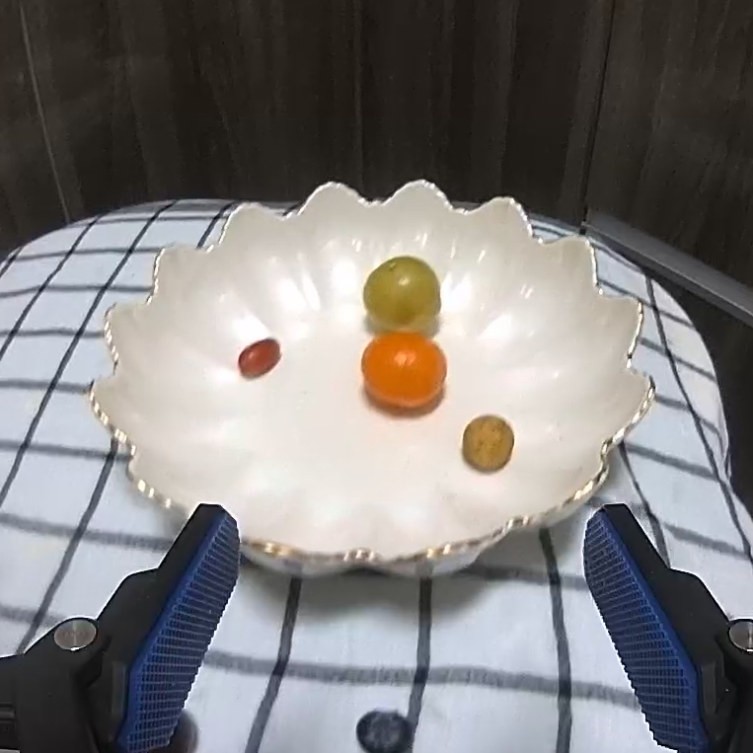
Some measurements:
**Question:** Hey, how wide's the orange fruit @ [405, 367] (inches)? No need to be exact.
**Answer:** Roughly 2 inches.

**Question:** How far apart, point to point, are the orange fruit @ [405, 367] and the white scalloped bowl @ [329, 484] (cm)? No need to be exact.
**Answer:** I get 7 centimeters.

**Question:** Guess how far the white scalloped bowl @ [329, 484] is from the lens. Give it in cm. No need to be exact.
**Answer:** It's roughly 30 centimeters from the lens.

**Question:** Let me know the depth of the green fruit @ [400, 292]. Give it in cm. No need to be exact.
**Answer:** Close to 36 centimeters.

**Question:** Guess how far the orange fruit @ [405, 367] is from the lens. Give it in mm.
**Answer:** Its depth is about 317 millimeters.

